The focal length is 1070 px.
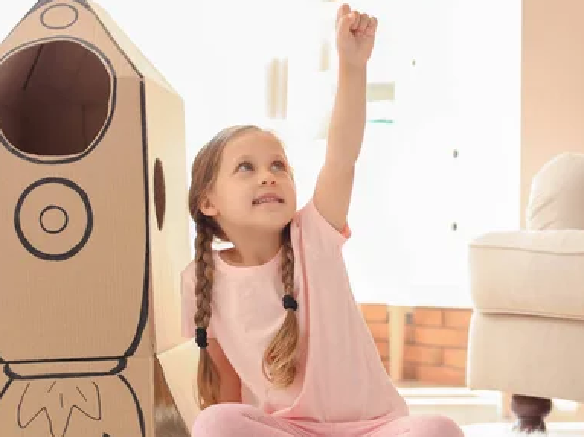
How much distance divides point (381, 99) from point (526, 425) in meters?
1.63

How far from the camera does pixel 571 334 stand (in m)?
2.02

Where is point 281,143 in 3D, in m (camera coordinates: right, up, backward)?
(-0.02, 0.12, -1.68)

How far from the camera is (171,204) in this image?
1.83 m

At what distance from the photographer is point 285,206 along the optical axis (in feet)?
5.31

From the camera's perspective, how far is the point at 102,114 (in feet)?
6.94

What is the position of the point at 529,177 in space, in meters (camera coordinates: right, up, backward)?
(0.69, 0.12, -3.12)

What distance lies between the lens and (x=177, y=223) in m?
1.90

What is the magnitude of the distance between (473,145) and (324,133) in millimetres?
578

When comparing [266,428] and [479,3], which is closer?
[266,428]

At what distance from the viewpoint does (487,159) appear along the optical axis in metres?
3.19

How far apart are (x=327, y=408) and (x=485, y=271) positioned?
0.71 metres

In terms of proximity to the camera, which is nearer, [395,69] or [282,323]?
[282,323]

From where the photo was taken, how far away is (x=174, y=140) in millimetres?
1874

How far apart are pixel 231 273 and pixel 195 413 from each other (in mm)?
268

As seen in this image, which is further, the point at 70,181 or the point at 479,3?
the point at 479,3

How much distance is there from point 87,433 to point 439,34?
6.96ft

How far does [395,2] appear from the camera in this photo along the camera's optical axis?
3464 mm

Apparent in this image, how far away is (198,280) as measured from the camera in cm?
164

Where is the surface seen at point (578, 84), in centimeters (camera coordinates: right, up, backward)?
(88, 41, -329)

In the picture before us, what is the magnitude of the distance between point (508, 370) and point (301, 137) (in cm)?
168
